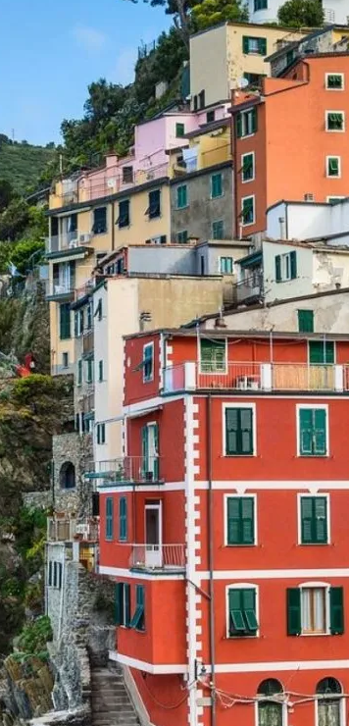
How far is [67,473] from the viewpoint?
222 feet

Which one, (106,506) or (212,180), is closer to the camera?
(106,506)

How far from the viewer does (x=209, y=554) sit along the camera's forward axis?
47.3 m

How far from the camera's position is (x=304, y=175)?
71340mm

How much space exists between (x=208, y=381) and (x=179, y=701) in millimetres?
9386

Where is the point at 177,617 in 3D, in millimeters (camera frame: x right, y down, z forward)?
(99, 7319, 47310)

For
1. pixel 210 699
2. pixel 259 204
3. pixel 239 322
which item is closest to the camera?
pixel 210 699

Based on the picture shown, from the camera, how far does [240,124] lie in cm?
7275

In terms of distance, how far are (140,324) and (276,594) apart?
1569 centimetres

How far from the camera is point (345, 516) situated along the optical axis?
4874cm

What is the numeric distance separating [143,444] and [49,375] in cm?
2445

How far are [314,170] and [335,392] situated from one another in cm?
2425

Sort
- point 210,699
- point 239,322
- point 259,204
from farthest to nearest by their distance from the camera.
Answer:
point 259,204, point 239,322, point 210,699

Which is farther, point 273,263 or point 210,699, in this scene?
point 273,263

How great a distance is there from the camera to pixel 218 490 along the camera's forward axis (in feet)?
156

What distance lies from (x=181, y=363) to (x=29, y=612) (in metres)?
19.9

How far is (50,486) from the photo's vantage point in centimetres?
7057

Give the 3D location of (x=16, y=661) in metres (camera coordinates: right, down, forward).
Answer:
(-5.79, 10.92, 60.17)

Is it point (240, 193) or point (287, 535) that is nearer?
point (287, 535)

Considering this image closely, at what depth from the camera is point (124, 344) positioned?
5475 centimetres

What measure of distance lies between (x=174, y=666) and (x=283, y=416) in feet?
26.2

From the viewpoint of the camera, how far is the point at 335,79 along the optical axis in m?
72.7

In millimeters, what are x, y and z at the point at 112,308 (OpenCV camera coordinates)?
(-2310, -2019, 60889)
